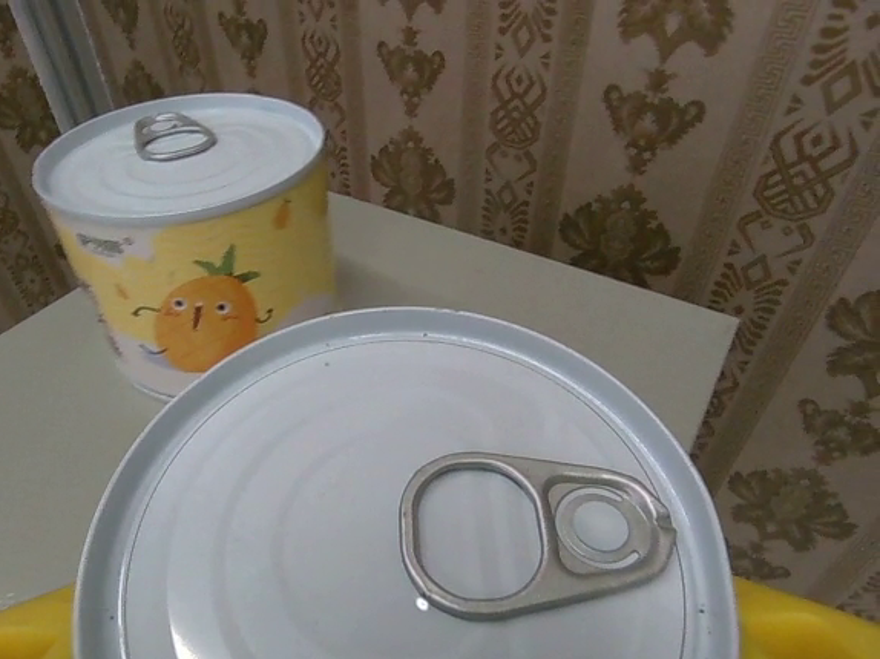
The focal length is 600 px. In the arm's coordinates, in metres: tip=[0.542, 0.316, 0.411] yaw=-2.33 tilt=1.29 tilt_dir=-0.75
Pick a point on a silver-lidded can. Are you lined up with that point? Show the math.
Silver-lidded can: at (403, 537)
Where the gripper would land if lowered straight down: (401, 595)
Error right in the picture ~ 0.001 m
Error up in the picture ~ -0.006 m, after correcting for the viewing angle (in raw pixels, the point is above the landing spot)
Picture right, in the arm's axes = (cos(yaw), sin(yaw)) = (cos(-2.33), sin(-2.33)) = (-0.688, -0.725)
Picture up, in the arm's axes = (-sin(yaw), cos(yaw)) = (0.725, -0.688)
Move = error right * picture right + error up * picture up = 0.001 * (-0.688, -0.725) + (-0.006) * (0.725, -0.688) = (-0.005, 0.003) m
New position = tip + move = (0.542, 0.316) + (-0.005, 0.003) = (0.537, 0.319) m
Length of the move = sqrt((-0.005)**2 + 0.003**2) = 0.006 m
Lined up (within 0.02 m)? 0.006 < 0.02, so yes
